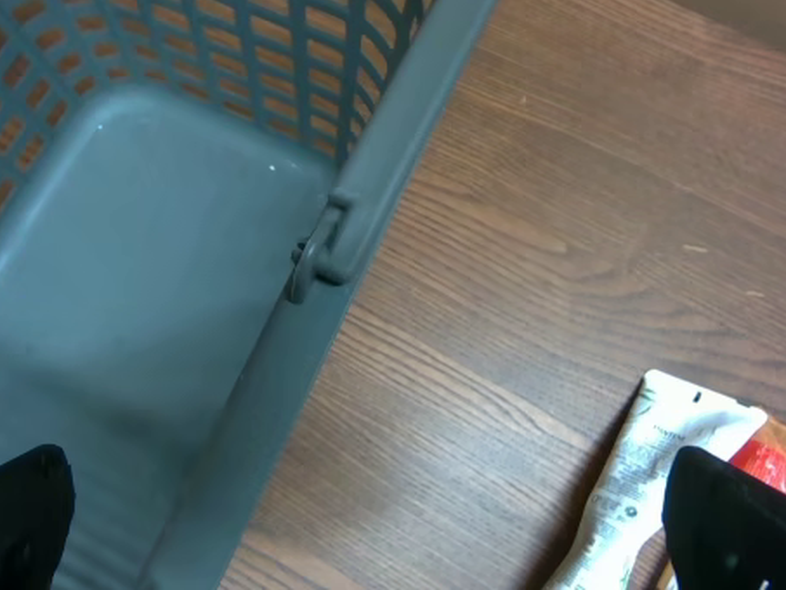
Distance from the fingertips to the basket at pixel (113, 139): sixteen inches.
